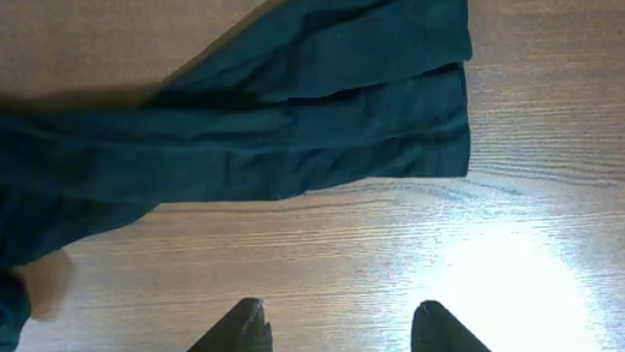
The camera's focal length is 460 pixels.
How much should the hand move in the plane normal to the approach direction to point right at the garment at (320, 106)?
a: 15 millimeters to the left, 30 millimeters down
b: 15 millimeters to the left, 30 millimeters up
a: 15 millimeters to the left, 30 millimeters down
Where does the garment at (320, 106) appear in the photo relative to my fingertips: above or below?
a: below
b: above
b: above
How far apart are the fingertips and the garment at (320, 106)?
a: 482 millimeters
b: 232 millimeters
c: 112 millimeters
b: 232 millimeters
